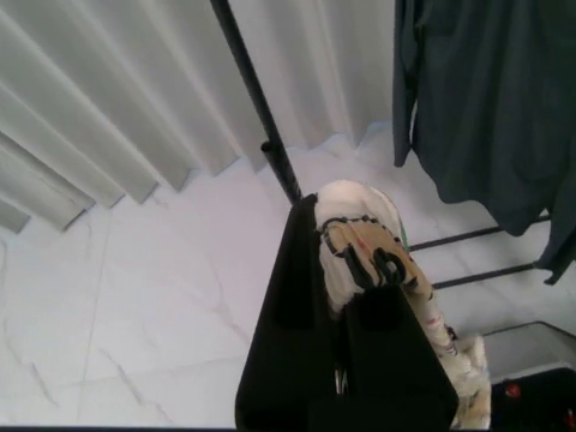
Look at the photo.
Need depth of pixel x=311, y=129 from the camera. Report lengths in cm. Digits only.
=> 151.6
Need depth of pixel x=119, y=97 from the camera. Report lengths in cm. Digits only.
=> 127.9
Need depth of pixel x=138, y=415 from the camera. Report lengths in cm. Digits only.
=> 123.4
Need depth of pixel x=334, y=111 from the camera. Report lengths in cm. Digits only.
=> 147.8
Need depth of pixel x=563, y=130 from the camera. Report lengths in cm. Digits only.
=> 58.8
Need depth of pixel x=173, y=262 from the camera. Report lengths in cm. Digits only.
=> 150.1
